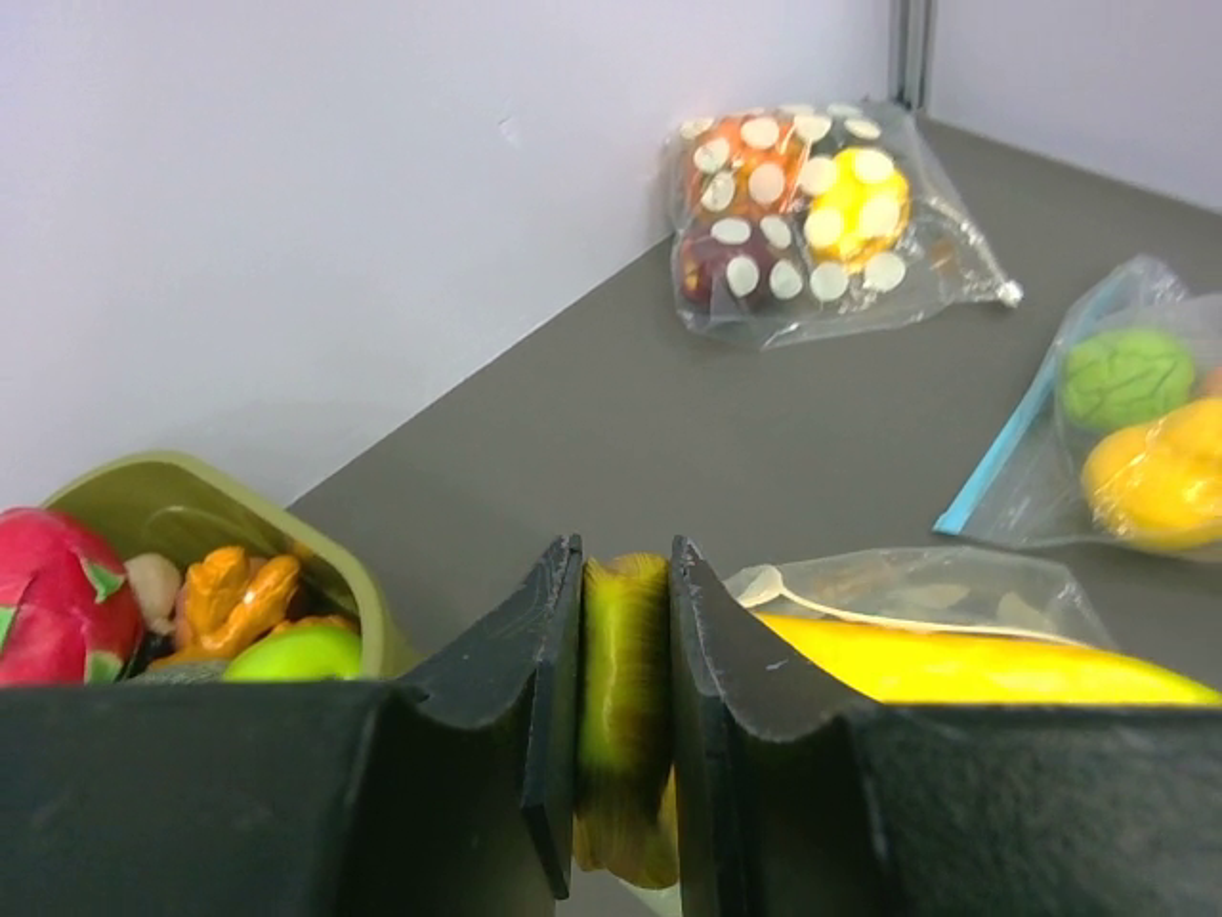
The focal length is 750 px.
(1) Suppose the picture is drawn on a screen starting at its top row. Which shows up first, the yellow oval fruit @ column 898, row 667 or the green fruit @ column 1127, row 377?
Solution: the green fruit
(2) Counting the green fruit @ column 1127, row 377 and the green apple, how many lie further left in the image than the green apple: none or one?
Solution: none
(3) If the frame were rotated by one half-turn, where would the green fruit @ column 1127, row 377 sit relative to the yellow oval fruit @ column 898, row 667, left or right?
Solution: left
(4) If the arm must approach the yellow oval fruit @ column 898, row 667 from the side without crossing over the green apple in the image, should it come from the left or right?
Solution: right
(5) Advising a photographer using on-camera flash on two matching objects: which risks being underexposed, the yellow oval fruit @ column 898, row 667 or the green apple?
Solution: the green apple
